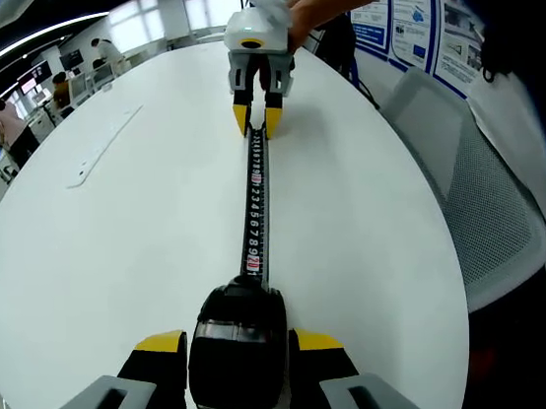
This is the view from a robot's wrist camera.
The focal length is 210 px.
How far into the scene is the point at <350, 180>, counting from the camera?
The point at <350, 180> sits about 26.0 centimeters away.

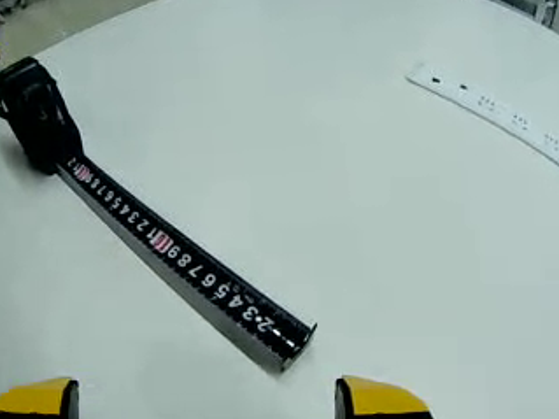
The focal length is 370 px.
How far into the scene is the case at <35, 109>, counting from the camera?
The case at <35, 109> sits about 22.9 centimeters away.

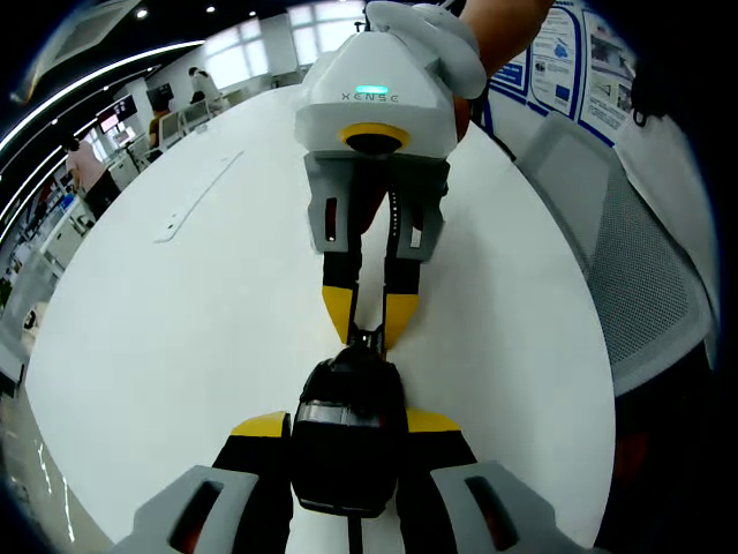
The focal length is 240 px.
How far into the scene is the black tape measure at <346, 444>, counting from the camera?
The black tape measure at <346, 444> sits about 7.4 centimeters away.

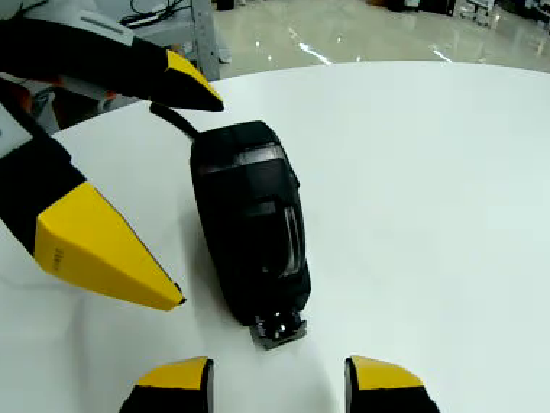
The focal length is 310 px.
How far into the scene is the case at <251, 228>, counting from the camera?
The case at <251, 228> sits about 12.8 centimeters away.

